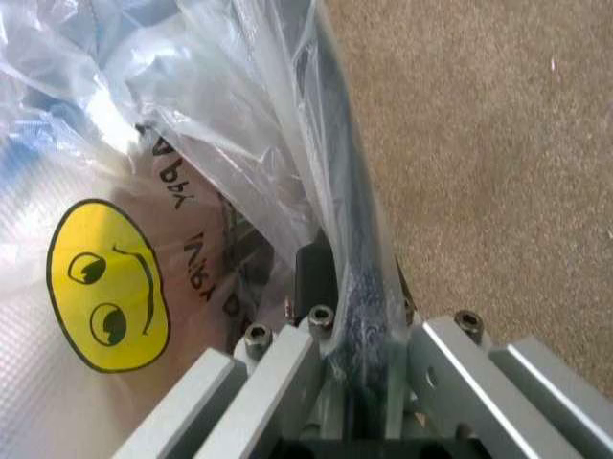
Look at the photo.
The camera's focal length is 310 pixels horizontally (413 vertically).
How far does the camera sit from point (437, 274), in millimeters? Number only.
328

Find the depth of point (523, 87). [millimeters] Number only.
305

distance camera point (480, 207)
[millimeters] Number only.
314

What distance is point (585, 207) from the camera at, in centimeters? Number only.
27.2

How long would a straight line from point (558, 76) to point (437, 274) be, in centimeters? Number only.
18.1

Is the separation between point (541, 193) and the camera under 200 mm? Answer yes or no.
no

